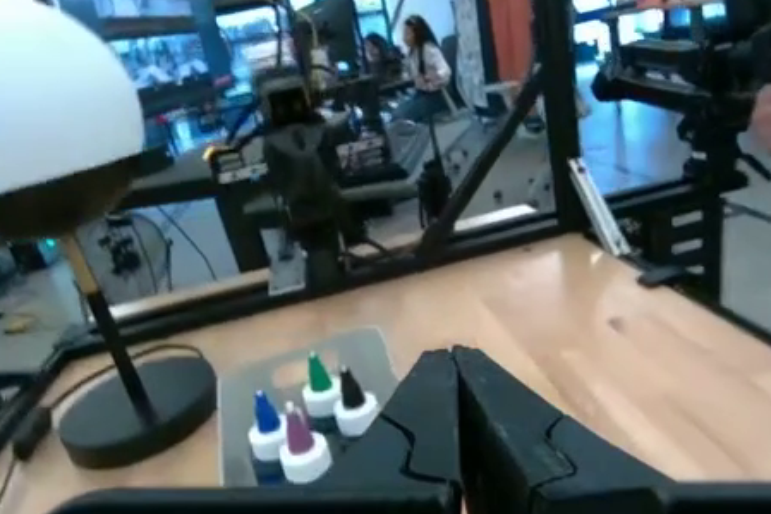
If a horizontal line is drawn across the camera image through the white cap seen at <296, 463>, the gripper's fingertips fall above it.
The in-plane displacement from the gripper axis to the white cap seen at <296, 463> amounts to 6.5 cm to the left and 15.3 cm down.
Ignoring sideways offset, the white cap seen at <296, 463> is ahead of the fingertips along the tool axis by 15.5 cm.
